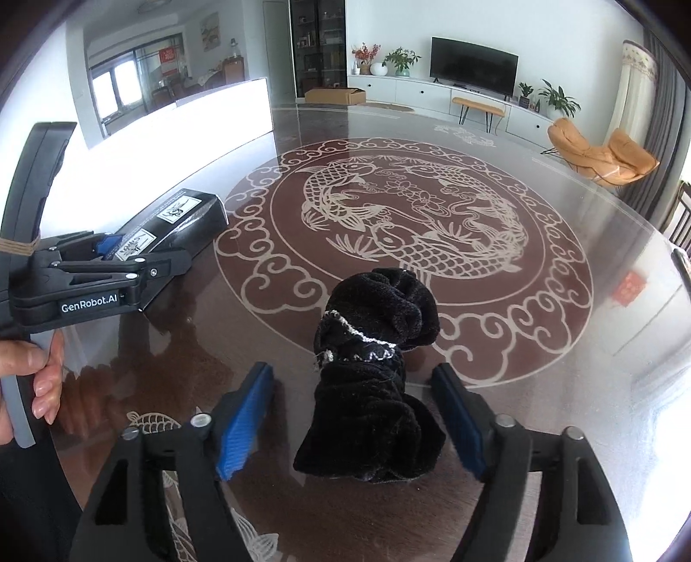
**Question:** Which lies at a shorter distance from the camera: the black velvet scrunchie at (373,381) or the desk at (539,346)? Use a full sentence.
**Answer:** Between the black velvet scrunchie at (373,381) and the desk at (539,346), the one closer to the camera is the black velvet scrunchie.

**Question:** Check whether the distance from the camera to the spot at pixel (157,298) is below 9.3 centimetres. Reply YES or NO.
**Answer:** NO.

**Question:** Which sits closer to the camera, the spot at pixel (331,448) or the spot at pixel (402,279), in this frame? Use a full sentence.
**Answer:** The spot at pixel (331,448) and the spot at pixel (402,279) differ in depth, and the closer of them is the spot at pixel (331,448).

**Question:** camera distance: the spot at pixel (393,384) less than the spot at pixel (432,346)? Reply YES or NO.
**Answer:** YES.

